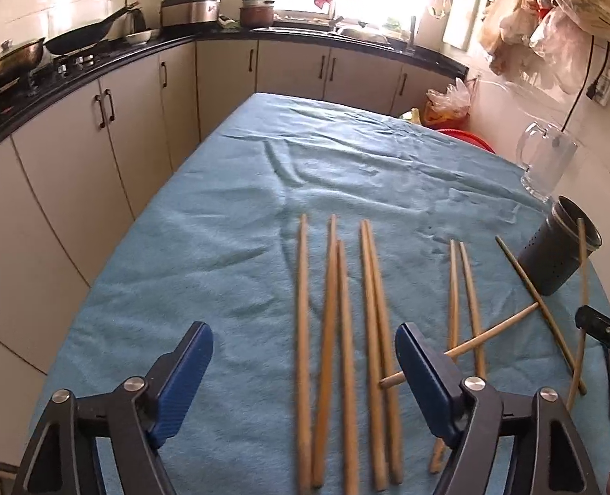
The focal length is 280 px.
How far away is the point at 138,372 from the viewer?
15.4cm

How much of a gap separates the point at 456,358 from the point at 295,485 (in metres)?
0.156

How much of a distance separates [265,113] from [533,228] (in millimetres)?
494

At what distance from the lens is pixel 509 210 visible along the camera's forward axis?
0.366m

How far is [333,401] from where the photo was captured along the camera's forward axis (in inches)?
6.45

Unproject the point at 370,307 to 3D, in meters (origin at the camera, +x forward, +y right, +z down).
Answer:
(0.214, 0.051, 0.047)

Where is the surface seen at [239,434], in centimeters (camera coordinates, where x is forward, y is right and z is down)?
(14.1, -4.0, 11.4)

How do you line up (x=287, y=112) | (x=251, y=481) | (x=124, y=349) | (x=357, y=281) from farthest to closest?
(x=287, y=112)
(x=357, y=281)
(x=124, y=349)
(x=251, y=481)

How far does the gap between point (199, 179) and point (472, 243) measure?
12.90 inches

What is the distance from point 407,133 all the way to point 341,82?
1004 millimetres

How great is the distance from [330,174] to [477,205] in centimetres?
22.2

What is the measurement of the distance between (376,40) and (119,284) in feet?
5.331

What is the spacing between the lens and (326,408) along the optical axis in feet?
0.519

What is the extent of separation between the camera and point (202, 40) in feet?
3.741

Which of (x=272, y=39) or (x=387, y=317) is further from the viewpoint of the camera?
(x=272, y=39)

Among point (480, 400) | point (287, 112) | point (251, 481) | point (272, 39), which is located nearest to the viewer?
point (480, 400)

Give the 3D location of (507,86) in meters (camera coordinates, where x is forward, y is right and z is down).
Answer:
(0.755, 0.786, -0.629)

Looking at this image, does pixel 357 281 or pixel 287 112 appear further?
pixel 287 112

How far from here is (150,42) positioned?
0.932 metres

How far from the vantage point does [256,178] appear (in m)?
0.316

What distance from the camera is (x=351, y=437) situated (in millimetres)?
145

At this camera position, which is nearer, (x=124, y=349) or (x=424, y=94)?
(x=124, y=349)

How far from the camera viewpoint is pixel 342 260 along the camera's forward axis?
0.245m
